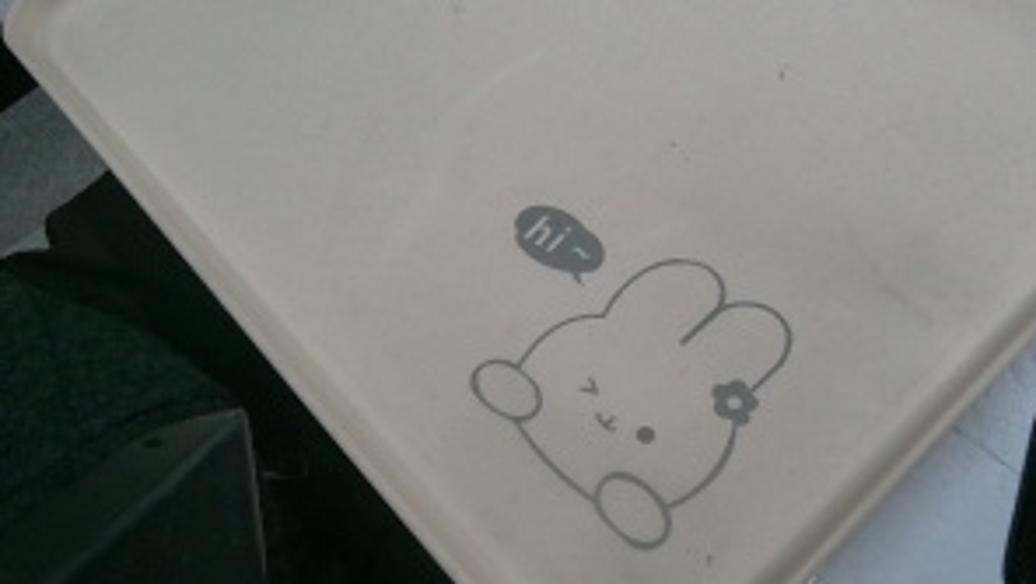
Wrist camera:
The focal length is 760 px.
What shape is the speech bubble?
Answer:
It is an oval with a small pointed tail.
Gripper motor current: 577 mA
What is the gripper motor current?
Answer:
577 mA
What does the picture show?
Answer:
A pale, flat surface with rounded corners and a raised rim is printed with a grey winking rabbit and a speech bubble, with dark material beside it.
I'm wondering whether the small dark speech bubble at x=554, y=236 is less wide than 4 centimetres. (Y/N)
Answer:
Y
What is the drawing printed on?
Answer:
It is printed on a flat, pale cream or beige surface with a raised edge.
